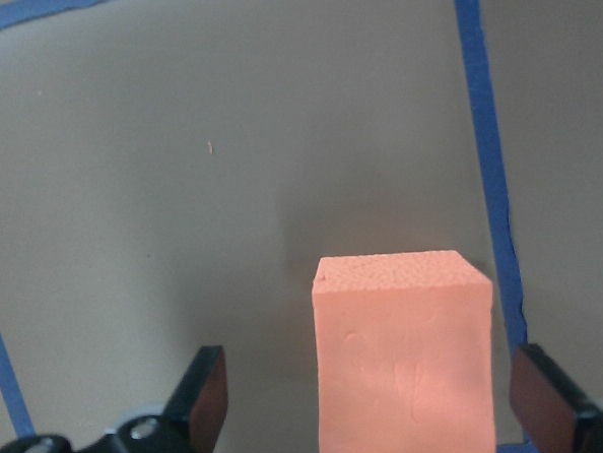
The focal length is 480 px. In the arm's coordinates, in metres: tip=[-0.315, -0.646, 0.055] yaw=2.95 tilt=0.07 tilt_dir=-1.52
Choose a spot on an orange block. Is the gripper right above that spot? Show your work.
Orange block: pixel (403, 361)
Where the gripper would land: (367, 357)
Offset right in the picture ~ 0.011 m
Offset up in the picture ~ 0.000 m
Picture right, in the arm's axes = (cos(yaw), sin(yaw)) = (cos(2.95), sin(2.95)) = (-0.982, 0.190)
Picture up, in the arm's axes = (-sin(yaw), cos(yaw)) = (-0.190, -0.982)
Move = offset right * picture right + offset up * picture up = 0.011 * (-0.982, 0.190) + 0.000 * (-0.190, -0.982) = (-0.011, 0.002) m
New position = tip + move = (-0.315, -0.646) + (-0.011, 0.002) = (-0.326, -0.644) m
Distance to move = sqrt((-0.011)**2 + 0.002**2) = 0.011 m
Lined up (within 0.02 m)? 0.011 < 0.02, so yes
